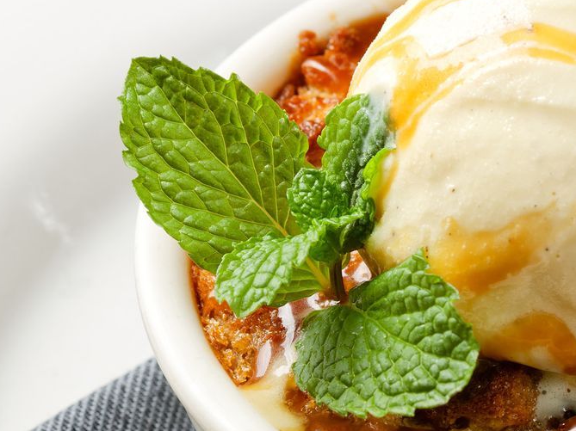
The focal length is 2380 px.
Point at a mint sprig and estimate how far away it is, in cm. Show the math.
Pixel: (294, 233)
Opposite edges: (136, 62), (447, 398)
Span in pixels = √((447 - 136)² + (398 - 62)²) = 458 px
Actual span ≈ 5.4 cm
Distance = focal length × actual span / span in pixels = 2380 × 5.4 / 458 = 28.1 cm
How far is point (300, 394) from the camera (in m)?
0.29
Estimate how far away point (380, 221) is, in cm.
28.1
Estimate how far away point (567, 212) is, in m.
0.27
